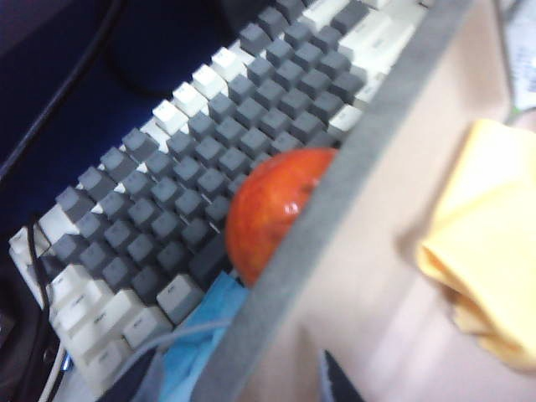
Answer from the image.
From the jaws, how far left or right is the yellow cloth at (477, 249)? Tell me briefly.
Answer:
Approximately 75 millimetres to the right.
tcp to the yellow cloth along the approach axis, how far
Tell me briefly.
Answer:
The yellow cloth: 38 millimetres.
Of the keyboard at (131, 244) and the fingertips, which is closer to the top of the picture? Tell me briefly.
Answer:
The keyboard at (131, 244) is closer to the top edge than the fingertips.
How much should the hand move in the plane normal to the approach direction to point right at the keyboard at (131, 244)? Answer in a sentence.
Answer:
The gripper should go 79 millimetres to the left and 55 millimetres down.
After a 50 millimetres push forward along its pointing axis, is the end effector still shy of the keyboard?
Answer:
Yes.
